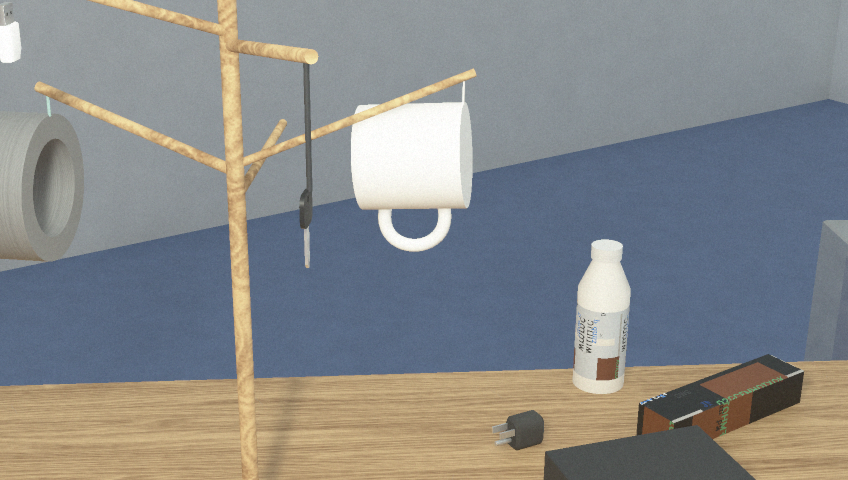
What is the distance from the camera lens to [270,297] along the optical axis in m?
2.972

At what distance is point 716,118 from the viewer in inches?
175.15

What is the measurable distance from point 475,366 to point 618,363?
1.436m

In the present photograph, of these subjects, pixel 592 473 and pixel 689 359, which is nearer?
pixel 592 473

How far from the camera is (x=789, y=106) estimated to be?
4.660 metres

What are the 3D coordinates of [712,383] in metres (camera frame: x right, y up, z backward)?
(0.274, -0.136, -1.169)

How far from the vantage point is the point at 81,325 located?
2817mm

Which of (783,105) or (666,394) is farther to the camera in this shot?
(783,105)

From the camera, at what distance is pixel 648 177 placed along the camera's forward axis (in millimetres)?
3856

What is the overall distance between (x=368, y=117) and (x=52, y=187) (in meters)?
0.286

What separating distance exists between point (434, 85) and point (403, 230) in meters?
2.525

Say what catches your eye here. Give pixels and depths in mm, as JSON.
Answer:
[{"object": "box", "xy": [725, 398], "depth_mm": 1142}]

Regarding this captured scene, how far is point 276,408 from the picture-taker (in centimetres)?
119.1

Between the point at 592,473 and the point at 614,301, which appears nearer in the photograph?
the point at 592,473

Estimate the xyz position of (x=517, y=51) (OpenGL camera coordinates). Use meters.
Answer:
(0.291, 0.587, -3.833)

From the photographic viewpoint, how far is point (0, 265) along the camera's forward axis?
310.3 cm

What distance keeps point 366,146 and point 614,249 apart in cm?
38.6

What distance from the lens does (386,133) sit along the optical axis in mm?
878
